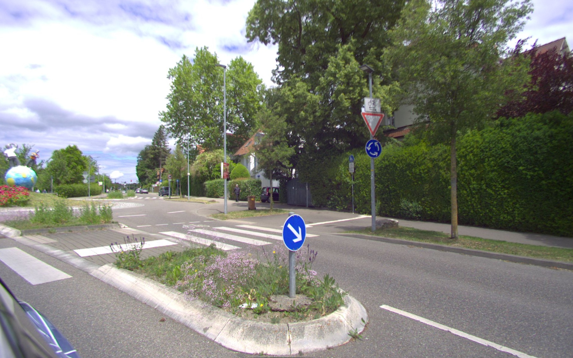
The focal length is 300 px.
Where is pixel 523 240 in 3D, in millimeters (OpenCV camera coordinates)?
(6789, 1696, 8364)

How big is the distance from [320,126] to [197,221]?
29.7 feet

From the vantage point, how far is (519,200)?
9.79 meters

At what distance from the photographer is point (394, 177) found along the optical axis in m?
14.1

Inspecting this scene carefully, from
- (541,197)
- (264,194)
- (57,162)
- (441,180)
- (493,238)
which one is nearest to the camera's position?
(493,238)

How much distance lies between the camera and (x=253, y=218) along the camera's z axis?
14771 mm

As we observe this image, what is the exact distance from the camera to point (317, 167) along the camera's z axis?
62.5ft

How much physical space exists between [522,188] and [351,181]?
7.90 metres

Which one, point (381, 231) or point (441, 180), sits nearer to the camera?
point (381, 231)

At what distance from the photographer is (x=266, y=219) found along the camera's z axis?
14.0 m

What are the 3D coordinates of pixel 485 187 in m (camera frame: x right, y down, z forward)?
(7.24, 0.32, 10.58)

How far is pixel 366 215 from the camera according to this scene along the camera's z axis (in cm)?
1544

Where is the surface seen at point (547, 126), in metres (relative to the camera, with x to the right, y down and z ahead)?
(8.31, -1.56, 9.31)

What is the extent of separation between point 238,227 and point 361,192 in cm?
782

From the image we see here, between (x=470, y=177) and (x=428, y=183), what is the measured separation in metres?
1.78

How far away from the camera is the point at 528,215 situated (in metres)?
9.53

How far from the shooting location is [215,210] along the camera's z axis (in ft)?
65.0

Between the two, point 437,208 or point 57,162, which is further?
point 57,162

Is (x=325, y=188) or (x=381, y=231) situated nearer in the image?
(x=381, y=231)

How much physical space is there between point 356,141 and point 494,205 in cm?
1018

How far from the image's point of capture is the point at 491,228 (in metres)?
10.4

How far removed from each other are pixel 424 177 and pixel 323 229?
5.38 meters

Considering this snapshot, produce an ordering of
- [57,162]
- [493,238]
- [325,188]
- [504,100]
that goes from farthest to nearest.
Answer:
[57,162] → [325,188] → [493,238] → [504,100]
